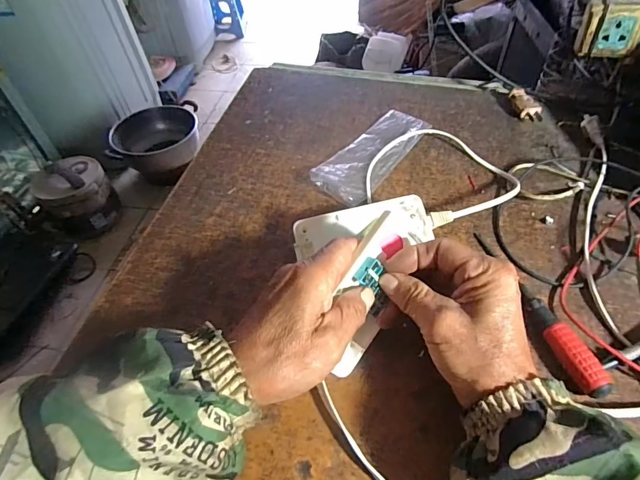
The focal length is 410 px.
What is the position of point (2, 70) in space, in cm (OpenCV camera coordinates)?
(-97.6, -52.4, 132.1)

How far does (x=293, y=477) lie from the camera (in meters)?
0.278

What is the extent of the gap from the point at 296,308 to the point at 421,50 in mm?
1970

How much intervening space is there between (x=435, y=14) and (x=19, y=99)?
1612 millimetres

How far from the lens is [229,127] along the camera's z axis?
0.529m

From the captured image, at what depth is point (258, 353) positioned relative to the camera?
0.250 meters

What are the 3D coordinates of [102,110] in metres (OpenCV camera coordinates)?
(-0.803, -0.481, 1.572)

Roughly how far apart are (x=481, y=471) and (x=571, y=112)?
51.0cm

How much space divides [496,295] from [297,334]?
0.420 feet

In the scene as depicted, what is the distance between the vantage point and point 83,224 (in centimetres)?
137.6

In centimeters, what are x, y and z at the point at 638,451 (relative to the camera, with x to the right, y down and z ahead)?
(15.8, 10.5, 19.8)

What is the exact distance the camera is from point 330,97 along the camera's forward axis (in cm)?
57.0

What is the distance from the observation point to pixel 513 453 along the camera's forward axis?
21.3cm

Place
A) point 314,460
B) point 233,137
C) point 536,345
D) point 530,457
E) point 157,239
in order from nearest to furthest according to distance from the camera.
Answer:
point 530,457
point 314,460
point 536,345
point 157,239
point 233,137

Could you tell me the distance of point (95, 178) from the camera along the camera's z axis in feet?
4.688

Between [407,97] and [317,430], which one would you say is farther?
[407,97]

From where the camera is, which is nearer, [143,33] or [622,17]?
[622,17]

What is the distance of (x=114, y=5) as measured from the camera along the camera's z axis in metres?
1.577

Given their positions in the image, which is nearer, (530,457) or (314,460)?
(530,457)

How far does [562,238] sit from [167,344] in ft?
1.231

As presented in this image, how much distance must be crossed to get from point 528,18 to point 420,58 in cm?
107.5

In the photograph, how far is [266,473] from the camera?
0.917 feet

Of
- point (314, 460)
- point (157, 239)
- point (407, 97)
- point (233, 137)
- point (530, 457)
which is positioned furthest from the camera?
point (407, 97)
